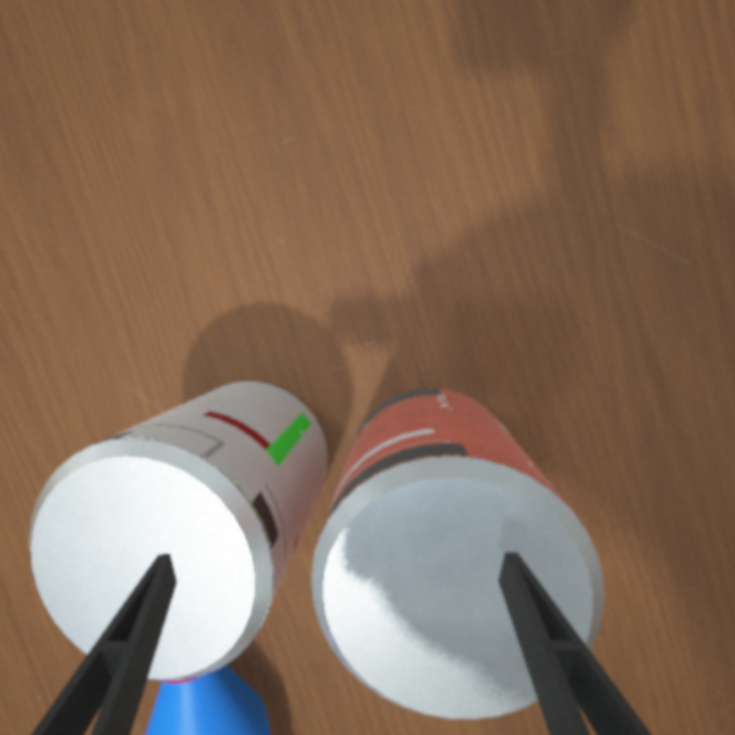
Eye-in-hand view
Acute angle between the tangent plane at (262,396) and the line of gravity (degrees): 0
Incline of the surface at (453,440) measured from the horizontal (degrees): 90
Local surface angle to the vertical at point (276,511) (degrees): 0
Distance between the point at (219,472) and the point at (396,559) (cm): 5.1
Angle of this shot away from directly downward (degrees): 8
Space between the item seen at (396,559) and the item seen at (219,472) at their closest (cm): 1.1
